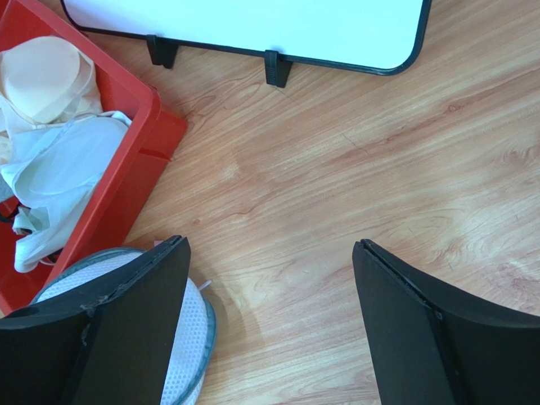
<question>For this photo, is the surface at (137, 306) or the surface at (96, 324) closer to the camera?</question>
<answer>The surface at (96, 324)</answer>
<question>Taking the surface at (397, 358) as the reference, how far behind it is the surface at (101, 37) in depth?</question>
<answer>36.5 cm</answer>
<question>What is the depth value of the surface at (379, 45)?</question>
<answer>28.3 cm</answer>
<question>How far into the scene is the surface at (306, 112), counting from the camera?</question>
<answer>34.0 cm</answer>
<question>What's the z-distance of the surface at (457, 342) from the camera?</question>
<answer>6.4 cm</answer>
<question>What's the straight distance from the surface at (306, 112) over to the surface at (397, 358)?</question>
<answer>27.6 cm</answer>
